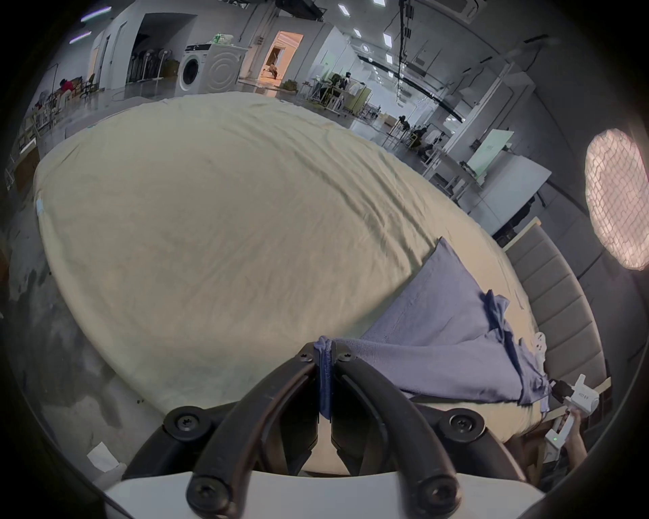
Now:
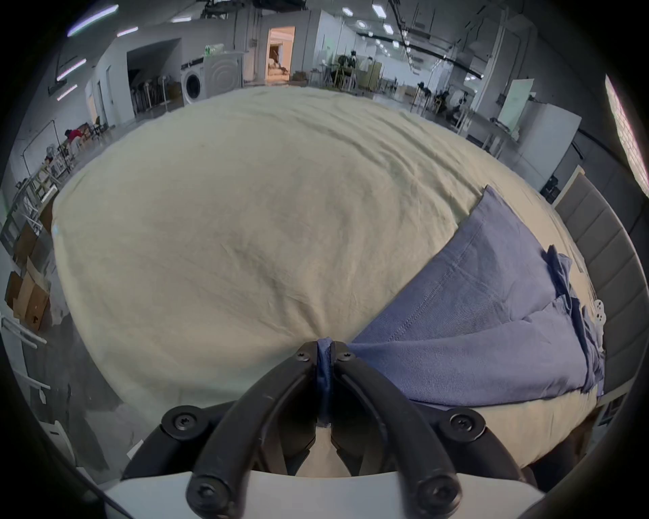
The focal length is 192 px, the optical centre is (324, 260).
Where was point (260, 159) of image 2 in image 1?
[265, 195]
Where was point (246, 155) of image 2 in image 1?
[252, 186]
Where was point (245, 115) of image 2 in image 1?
[246, 133]
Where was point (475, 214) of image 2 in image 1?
[427, 264]
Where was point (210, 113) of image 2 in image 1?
[211, 117]
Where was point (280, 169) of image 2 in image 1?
[283, 209]
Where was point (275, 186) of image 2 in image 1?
[281, 227]
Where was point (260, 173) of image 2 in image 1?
[267, 210]
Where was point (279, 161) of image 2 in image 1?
[282, 200]
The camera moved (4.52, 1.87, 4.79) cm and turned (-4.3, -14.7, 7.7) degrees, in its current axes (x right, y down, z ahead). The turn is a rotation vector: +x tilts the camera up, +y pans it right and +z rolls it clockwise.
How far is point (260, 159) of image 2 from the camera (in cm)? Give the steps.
In image 1: (265, 195)
Lens distortion: too large to triangulate
Estimated depth ≈ 19.1 cm
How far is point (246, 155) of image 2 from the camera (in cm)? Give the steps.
In image 1: (252, 186)
Lens distortion: too large to triangulate
Estimated depth ≈ 19.6 cm
